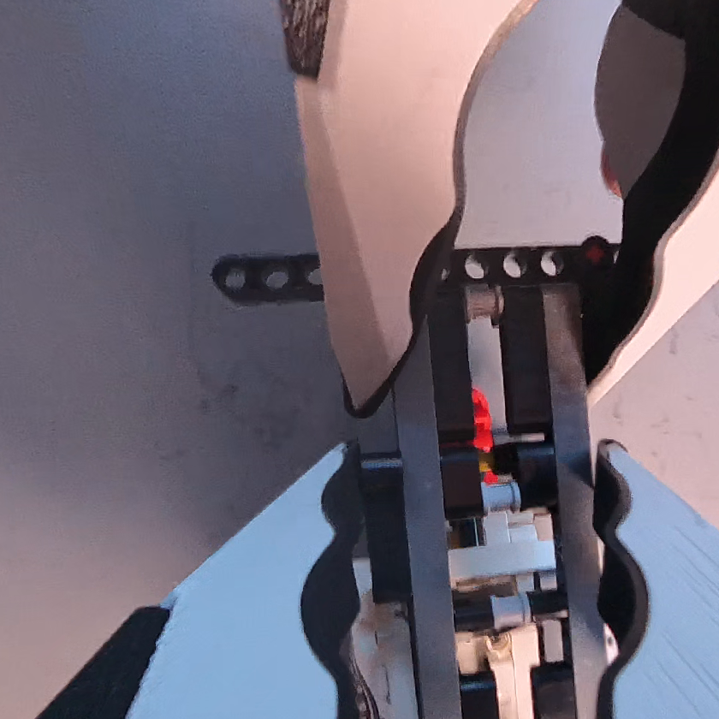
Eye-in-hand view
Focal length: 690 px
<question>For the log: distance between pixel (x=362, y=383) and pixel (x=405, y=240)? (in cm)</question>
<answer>~3.4 cm</answer>
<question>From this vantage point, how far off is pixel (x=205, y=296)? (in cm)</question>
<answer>~20.8 cm</answer>
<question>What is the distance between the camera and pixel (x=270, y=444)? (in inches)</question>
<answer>~8.0 in</answer>
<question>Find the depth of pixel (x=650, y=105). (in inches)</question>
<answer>~5.2 in</answer>
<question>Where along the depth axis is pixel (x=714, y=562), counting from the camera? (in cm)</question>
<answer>~8.8 cm</answer>
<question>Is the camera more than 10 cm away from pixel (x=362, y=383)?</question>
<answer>yes</answer>
